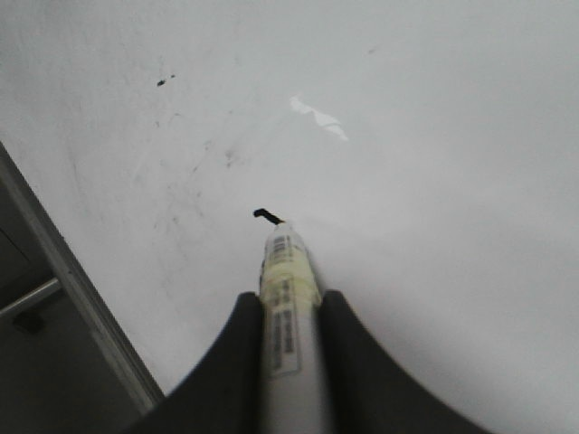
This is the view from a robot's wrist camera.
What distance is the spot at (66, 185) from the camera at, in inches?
10.4 in
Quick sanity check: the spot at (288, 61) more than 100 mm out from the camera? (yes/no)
Yes
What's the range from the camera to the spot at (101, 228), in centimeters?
24.4 cm
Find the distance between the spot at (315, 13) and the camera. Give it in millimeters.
170 mm
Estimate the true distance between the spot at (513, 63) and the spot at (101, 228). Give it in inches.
8.3 in
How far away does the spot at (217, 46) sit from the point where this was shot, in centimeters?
19.9 cm
